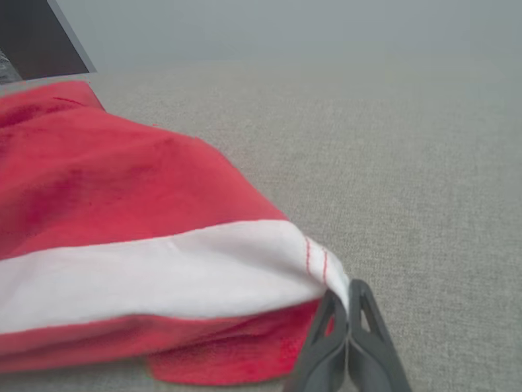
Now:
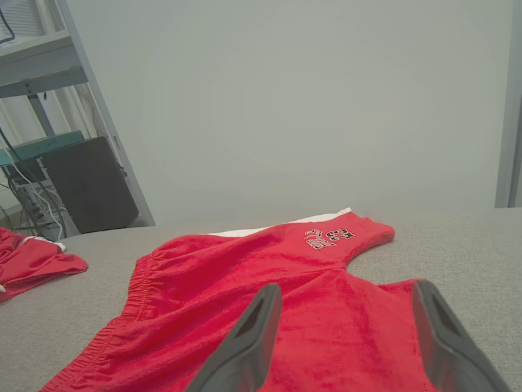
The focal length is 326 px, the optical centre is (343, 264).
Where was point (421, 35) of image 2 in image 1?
out of view
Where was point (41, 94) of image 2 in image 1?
out of view
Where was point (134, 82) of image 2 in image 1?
out of view
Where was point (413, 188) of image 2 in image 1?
[439, 24]
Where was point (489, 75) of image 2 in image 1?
out of view
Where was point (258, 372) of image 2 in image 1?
on the gripper
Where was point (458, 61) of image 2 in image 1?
out of view
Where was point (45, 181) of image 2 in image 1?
out of view
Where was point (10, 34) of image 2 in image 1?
out of view
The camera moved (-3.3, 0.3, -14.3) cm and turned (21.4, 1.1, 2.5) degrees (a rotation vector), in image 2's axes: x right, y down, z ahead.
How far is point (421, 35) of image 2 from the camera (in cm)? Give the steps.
In image 1: out of view, so can't triangulate
Depth by eye ≈ 62.4 cm
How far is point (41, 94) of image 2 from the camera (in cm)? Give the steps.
In image 1: out of view, so can't triangulate
Depth by eye ≈ 141.0 cm
